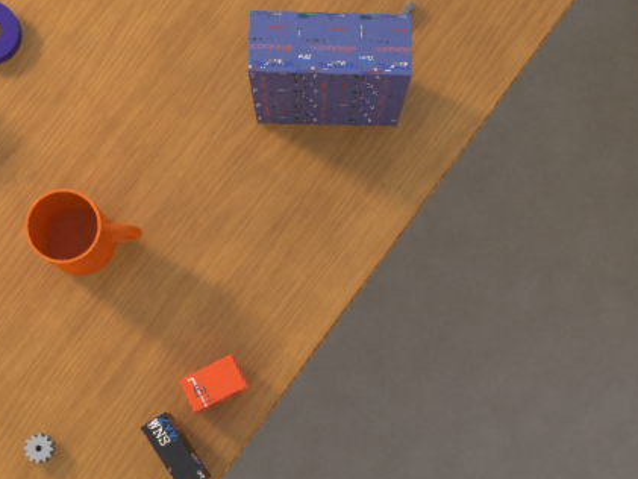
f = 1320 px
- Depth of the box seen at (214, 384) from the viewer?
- 1.43 meters
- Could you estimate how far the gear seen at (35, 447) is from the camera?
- 1.47 meters
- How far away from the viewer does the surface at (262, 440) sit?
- 2.35 meters
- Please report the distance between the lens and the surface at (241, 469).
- 2.35 meters
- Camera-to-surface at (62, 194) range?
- 1.43 meters
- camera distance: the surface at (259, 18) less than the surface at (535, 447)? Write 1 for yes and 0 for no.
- 1
